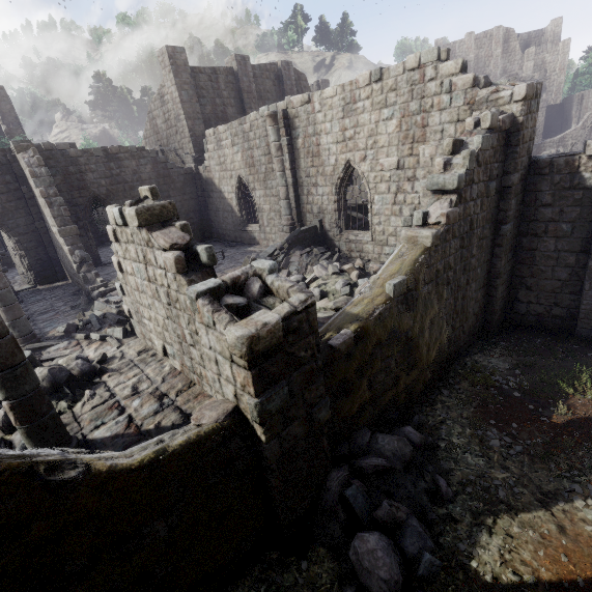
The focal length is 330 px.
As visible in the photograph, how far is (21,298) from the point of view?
56.3 feet

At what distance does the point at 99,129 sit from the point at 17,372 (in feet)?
270

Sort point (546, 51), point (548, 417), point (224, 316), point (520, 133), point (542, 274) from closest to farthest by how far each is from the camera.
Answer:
point (224, 316) → point (548, 417) → point (520, 133) → point (542, 274) → point (546, 51)

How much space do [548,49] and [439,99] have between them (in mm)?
73332

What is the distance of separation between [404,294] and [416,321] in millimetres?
954

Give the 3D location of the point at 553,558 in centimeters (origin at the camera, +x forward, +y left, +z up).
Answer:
(506, -414, -422)

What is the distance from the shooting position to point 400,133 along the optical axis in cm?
1197

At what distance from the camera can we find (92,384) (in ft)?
27.5

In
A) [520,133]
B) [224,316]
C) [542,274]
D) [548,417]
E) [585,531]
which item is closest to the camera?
[224,316]

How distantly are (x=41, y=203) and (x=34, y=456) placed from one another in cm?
1640

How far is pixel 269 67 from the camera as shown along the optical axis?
2641 centimetres

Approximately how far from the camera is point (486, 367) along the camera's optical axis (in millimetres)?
9946

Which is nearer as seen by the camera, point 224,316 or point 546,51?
point 224,316

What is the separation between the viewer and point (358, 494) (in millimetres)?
5992

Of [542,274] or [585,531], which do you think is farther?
[542,274]

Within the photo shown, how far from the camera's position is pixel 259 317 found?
4518mm

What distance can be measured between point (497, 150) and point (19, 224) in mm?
22020

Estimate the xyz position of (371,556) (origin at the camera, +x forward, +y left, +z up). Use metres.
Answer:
(5.12, -1.22, -4.18)

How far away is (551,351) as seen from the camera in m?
10.2

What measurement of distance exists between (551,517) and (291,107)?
1633cm

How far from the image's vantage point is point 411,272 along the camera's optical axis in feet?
25.0

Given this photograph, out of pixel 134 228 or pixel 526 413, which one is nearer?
pixel 134 228

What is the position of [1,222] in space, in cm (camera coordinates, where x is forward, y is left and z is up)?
(1754, 1509, 374)
